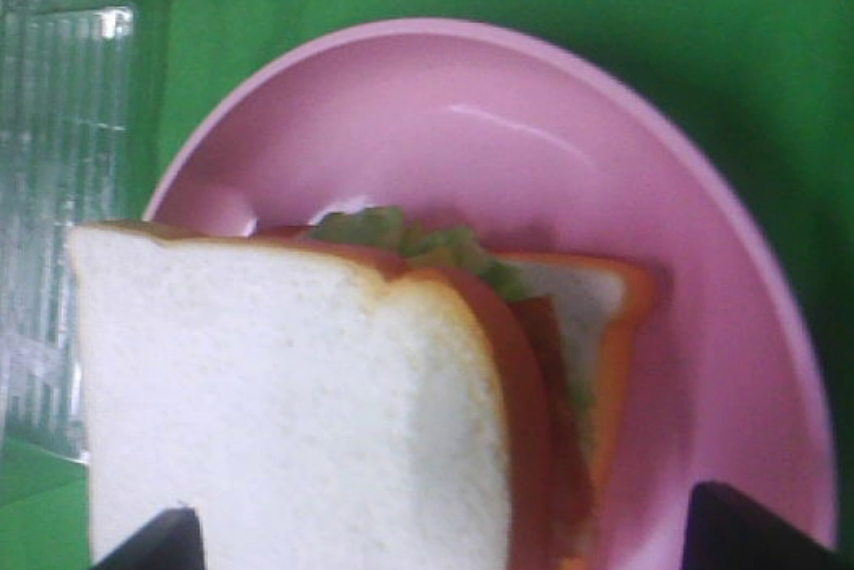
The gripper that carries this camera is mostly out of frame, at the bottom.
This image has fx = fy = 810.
forward gap from the jaw tips along the tool axis to the plate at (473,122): 11.1 cm
lateral correction for the bread at (336,398): 1.9 cm to the left
required lateral move for the plate: right
